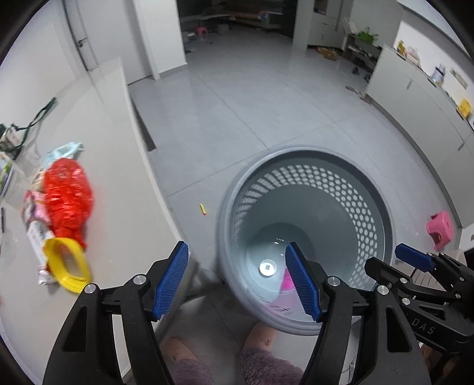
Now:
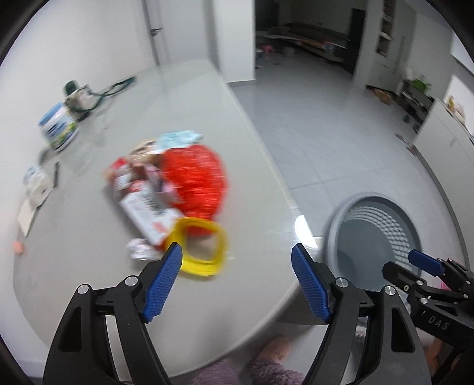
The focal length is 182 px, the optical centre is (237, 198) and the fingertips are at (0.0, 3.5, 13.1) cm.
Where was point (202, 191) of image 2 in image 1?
[60, 207]
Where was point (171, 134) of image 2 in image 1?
[51, 153]
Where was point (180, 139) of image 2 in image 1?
[55, 157]
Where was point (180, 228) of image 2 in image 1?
[51, 249]
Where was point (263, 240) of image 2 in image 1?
[137, 243]
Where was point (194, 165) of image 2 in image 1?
[55, 183]
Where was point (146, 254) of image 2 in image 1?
[43, 279]
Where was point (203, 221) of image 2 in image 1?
[61, 239]
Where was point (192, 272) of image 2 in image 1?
[72, 289]
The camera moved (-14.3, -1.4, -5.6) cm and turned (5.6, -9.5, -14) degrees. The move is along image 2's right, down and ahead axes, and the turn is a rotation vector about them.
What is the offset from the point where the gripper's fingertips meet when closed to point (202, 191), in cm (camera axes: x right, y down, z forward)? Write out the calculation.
In image 1: (60, 207)
Lens distortion: too large to triangulate
Estimated depth: about 23.2 cm
Right of the camera = (x - centre x) * depth / focal length = (202 - 237) * 23.2 / 182 = -4.5 cm
Down from the camera = (y - centre y) * depth / focal length = (191 - 198) * 23.2 / 182 = -0.9 cm
From the fingertips = (right, down, depth) - fingertips = (-4.5, -0.9, 23.2) - (0.0, 3.5, 13.1) = (-4.5, -4.4, 10.1) cm
If I closed now, would that point be between the fingertips? no
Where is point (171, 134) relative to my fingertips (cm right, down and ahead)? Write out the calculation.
In image 1: (51, 153)
Lens distortion: too large to triangulate
Estimated depth: about 28.8 cm
Right of the camera: about -11.3 cm
Down from the camera: about -11.1 cm
From the fingertips = (right, down, depth) - fingertips = (-11.3, -11.1, 28.8) - (0.0, 3.5, 13.1) = (-11.3, -14.6, 15.7) cm
If I closed now, would that point be between the fingertips? no
